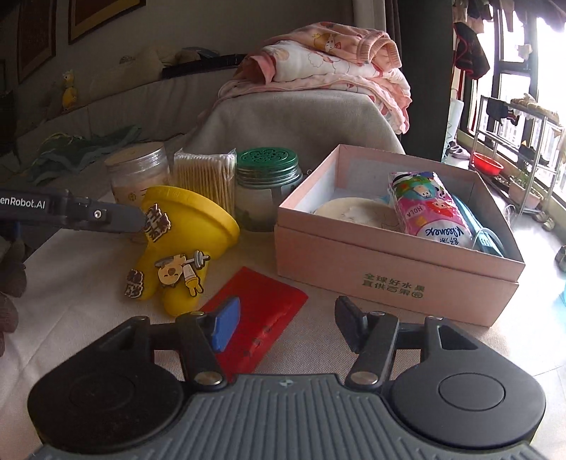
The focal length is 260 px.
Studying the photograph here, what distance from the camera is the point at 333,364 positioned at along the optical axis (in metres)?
0.163

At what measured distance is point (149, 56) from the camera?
2.802 ft

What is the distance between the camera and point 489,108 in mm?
1610

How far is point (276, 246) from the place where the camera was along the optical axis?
0.216m

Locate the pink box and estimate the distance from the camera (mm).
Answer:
(396,280), 186 mm

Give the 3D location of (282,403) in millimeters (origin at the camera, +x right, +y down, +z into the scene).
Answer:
(0, 35, 48)

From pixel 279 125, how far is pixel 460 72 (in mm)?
1332

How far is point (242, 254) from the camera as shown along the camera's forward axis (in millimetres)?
261

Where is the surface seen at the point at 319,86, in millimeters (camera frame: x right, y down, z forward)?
(57, -243, 373)

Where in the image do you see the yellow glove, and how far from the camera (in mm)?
(184, 244), 203 mm

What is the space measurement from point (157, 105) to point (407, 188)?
1.142 metres

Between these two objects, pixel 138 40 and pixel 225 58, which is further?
pixel 138 40

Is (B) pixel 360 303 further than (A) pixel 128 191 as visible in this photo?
No

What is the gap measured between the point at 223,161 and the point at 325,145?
0.193 metres

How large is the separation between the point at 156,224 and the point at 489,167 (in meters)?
2.635

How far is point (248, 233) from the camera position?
0.288m

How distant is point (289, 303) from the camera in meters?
0.207

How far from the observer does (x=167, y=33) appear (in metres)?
0.962

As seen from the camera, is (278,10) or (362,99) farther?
(278,10)
